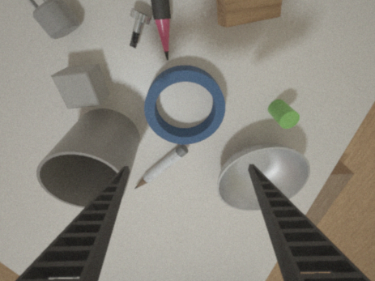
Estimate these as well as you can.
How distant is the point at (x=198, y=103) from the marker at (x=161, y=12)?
I'd say 11 cm.
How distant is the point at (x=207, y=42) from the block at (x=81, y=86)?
I'd say 14 cm.
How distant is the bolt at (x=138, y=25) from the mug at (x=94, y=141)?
I'd say 12 cm.
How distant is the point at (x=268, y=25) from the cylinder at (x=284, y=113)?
I'd say 10 cm.
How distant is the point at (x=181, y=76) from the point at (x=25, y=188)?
I'd say 35 cm.
